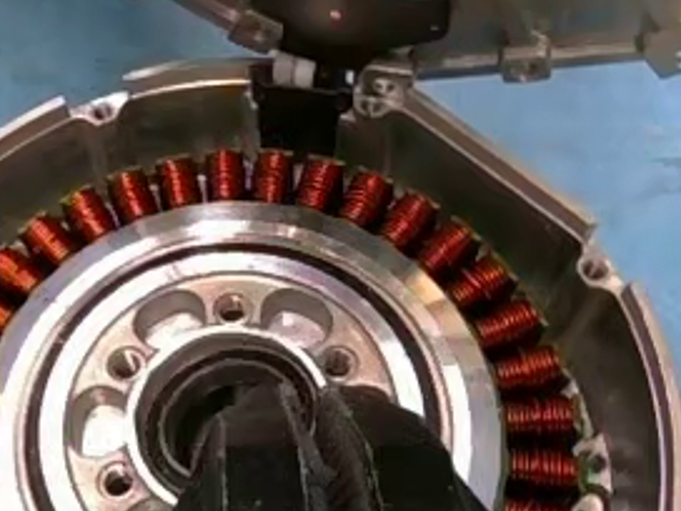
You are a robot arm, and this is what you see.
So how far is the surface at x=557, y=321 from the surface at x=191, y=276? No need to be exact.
0.04 m or so.
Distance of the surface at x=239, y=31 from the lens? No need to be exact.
Approximately 0.12 m.
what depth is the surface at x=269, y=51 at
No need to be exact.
Somewhere near 0.12 m.
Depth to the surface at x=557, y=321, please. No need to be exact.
Close to 0.12 m.
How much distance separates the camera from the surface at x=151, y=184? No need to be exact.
The surface at x=151, y=184 sits about 0.13 m away.
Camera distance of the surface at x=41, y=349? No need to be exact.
It's about 0.11 m away.
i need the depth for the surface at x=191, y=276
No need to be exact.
Looks like 0.12 m.
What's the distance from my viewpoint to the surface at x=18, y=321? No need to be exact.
Maybe 0.11 m.
